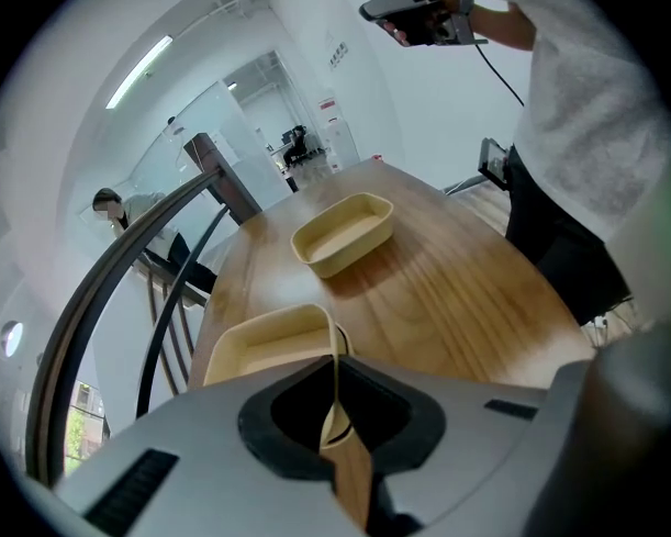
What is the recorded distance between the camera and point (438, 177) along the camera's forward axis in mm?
1255

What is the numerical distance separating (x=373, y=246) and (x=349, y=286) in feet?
0.238

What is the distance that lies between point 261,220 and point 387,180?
0.436m

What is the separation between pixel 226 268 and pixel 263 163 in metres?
3.020

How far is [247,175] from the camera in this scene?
2655 millimetres

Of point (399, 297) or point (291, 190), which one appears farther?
point (291, 190)

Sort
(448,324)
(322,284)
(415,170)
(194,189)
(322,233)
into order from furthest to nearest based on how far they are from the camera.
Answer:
(415,170) > (194,189) > (322,233) > (322,284) > (448,324)

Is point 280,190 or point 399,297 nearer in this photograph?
point 399,297

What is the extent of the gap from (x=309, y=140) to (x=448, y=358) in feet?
21.204

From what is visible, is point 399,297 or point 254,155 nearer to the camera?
point 399,297

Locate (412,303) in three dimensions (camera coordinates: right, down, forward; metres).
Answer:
(0.089, 0.040, 0.180)

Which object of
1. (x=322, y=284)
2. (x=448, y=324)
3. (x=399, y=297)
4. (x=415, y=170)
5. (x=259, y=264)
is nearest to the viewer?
(x=448, y=324)

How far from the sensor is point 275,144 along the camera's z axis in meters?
5.088

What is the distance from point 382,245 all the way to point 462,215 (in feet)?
0.471

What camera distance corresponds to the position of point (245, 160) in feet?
8.087

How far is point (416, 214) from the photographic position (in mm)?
267

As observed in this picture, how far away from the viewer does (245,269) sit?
384mm

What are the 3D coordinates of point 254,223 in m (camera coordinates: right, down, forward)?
(-0.303, -0.170, 0.577)

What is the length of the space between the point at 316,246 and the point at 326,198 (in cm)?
21.4

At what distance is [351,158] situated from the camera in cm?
223.2

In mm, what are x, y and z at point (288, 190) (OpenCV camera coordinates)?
(-925, -1543, 3052)

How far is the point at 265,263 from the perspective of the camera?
1.188 feet

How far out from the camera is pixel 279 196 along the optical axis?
3.102 meters
